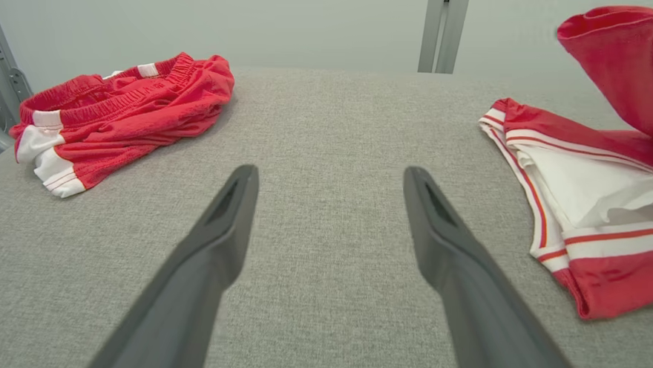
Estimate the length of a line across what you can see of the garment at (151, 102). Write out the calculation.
Physical size ≈ 20.6 cm
Edge pixels: (17, 160), (229, 70)
Size in pixels = sqrt((229 - 17)^2 + (160 - 70)^2) = 230 px
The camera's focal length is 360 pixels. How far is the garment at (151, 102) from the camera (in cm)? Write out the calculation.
Depth = focal length * physical size / size in pixels = 360 * 20.6 / 230 = 32.2 cm
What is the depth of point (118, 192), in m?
0.285
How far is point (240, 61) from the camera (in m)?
0.842
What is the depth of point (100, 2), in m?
0.791
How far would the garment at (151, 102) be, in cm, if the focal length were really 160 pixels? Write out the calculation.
Depth = focal length * physical size / size in pixels = 160 * 20.6 / 230 = 14.3 cm
